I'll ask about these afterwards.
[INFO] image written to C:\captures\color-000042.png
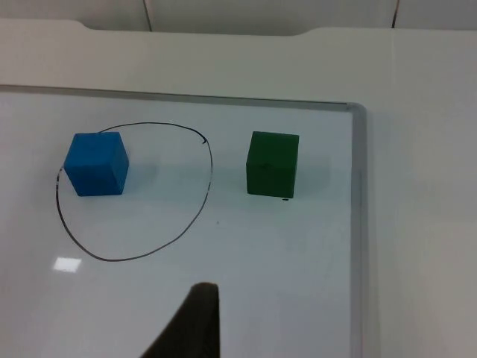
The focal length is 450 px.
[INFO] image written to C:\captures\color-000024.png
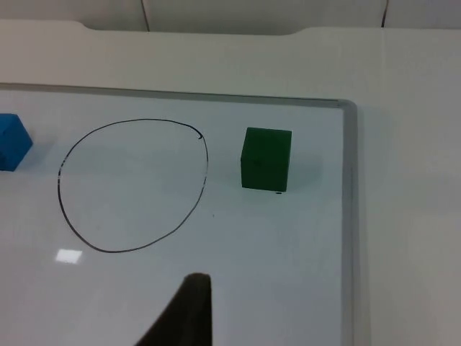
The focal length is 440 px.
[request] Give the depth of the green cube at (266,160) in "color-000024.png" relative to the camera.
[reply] 45.1 centimetres
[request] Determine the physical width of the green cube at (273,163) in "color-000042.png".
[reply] 4.9 centimetres
